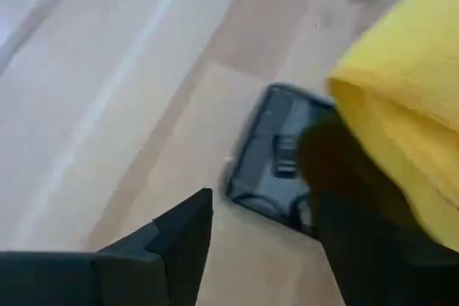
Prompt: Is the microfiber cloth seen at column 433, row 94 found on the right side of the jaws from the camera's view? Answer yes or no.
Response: yes

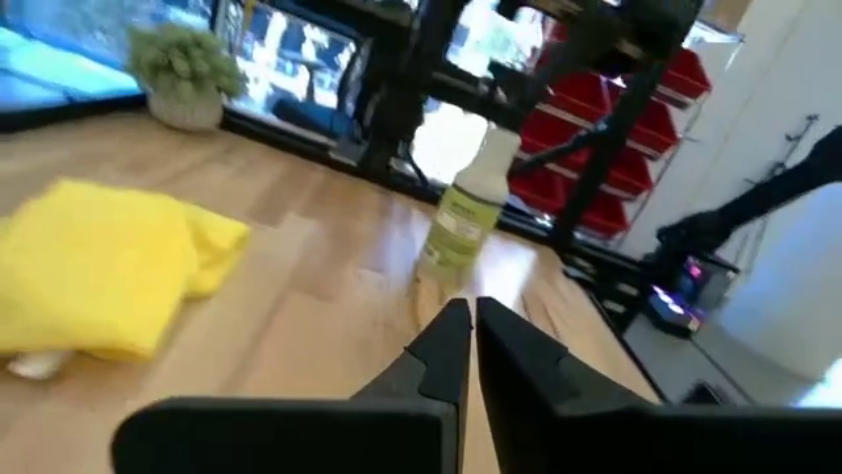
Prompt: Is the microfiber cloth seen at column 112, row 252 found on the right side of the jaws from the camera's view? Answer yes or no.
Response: no

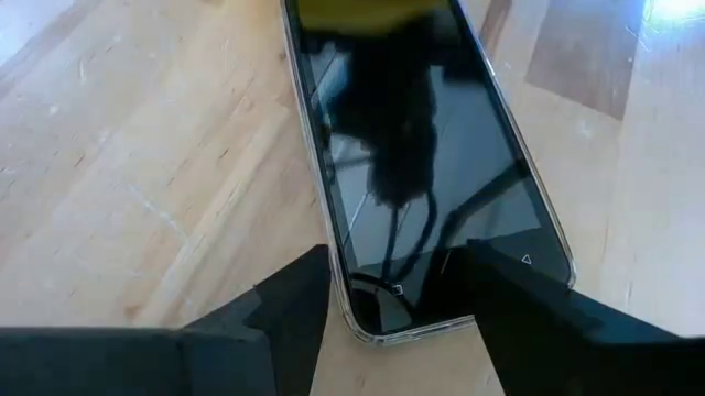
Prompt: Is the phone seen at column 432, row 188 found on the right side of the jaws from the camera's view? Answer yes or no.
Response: yes

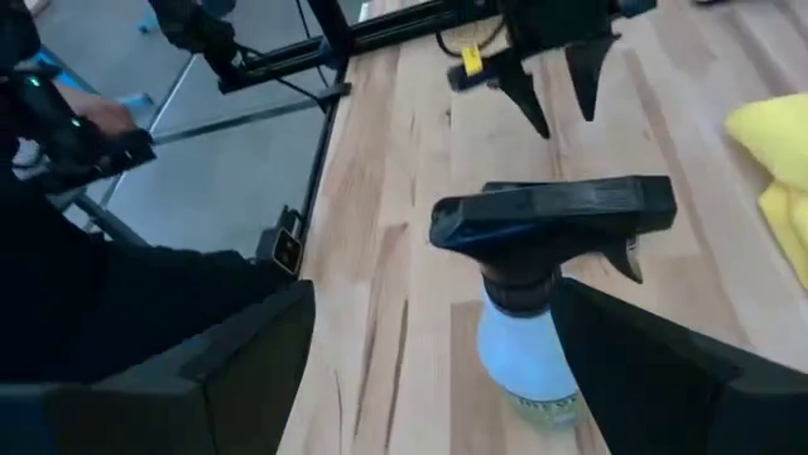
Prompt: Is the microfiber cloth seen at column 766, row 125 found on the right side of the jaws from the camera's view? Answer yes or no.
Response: yes

